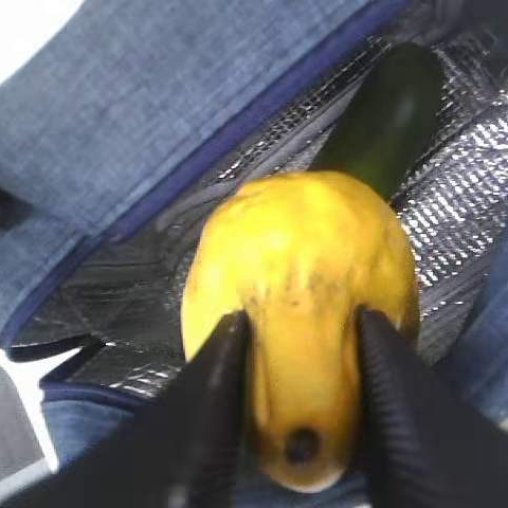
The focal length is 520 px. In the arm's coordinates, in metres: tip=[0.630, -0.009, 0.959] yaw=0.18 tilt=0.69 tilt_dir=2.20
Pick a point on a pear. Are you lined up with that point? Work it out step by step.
Pear: pixel (298, 307)
Where the gripper would land if lowered straight down: (301, 343)
Gap right in the picture: about 0.004 m
Gap up in the picture: about 0.007 m
Picture right, in the arm's axes = (cos(yaw), sin(yaw)) = (cos(0.18), sin(0.18)) = (0.984, 0.179)
Picture up, in the arm's axes = (-sin(yaw), cos(yaw)) = (-0.179, 0.984)
Move = gap right * picture right + gap up * picture up = 0.004 * (0.984, 0.179) + 0.007 * (-0.179, 0.984) = (0.003, 0.008) m
Goal = tip + move = (0.630, -0.009) + (0.003, 0.008) = (0.633, -0.001) m
Length of the move = sqrt(0.003^2 + 0.008^2) = 0.009 m
Lined up (within 0.02 m)? 0.009 < 0.02, so yes
